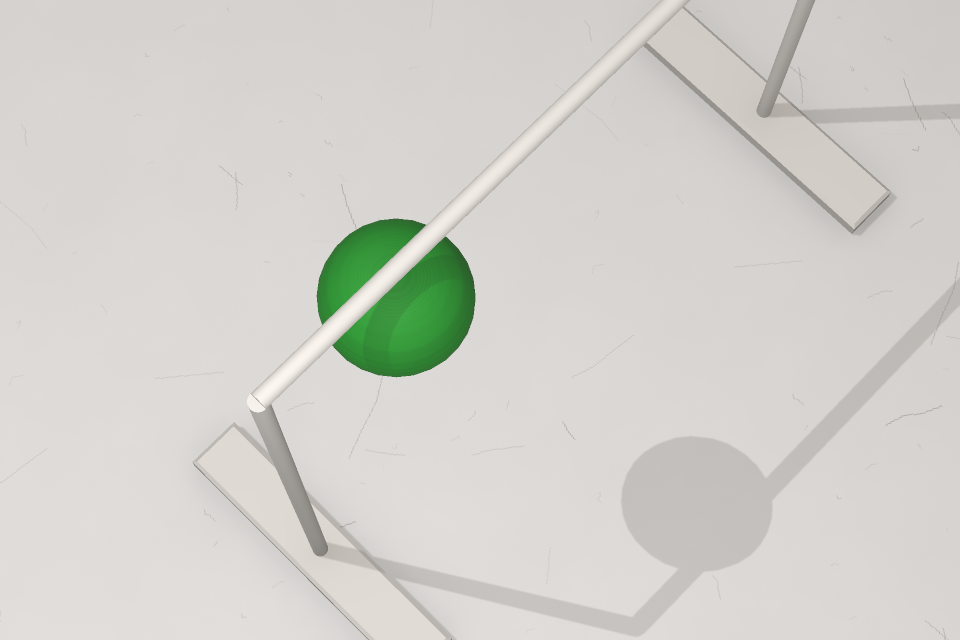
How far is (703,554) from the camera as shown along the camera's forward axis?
1.091 meters

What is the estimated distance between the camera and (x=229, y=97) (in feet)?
3.790

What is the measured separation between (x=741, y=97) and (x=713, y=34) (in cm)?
4.0

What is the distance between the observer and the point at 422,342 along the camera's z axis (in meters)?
0.785

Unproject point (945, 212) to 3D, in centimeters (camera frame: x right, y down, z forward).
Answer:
(25.3, -5.8, 114.1)

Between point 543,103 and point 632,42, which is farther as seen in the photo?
point 543,103

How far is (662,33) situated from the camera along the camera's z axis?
45.43 inches

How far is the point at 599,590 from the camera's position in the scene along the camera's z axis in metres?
1.085

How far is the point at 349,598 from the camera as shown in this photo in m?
1.071

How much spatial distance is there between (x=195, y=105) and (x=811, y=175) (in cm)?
33.8

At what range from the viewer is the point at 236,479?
42.80 inches

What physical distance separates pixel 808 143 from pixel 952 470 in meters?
0.191

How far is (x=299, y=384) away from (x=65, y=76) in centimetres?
21.9

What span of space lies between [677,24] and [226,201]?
0.870 ft

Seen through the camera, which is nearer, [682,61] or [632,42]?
[632,42]

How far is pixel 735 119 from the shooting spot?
3.747ft

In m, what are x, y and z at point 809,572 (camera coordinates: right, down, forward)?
(0.171, 0.131, 1.089)

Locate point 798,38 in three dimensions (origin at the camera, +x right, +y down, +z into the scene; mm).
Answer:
(157, -139, 1037)

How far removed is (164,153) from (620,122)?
250 mm

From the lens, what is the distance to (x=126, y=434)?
1.105 meters
